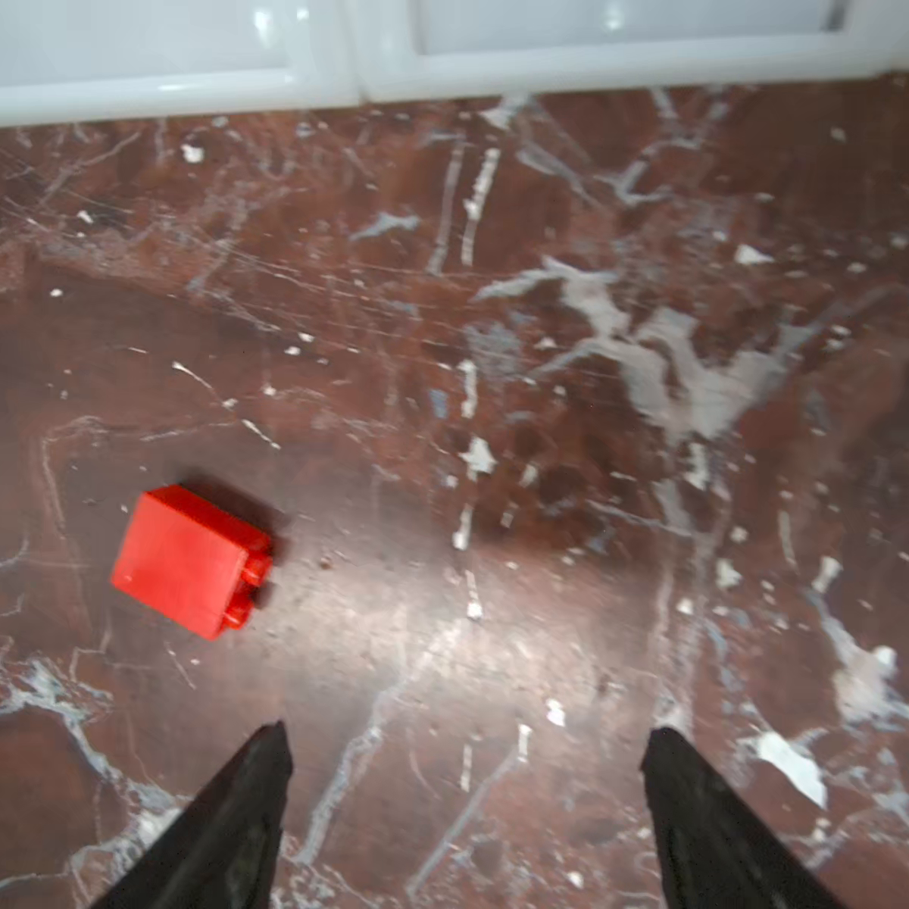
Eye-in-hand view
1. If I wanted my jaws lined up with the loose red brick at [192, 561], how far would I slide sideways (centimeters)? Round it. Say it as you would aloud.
Eight centimetres left.
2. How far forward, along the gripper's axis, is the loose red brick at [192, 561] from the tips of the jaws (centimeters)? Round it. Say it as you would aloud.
Seven centimetres.
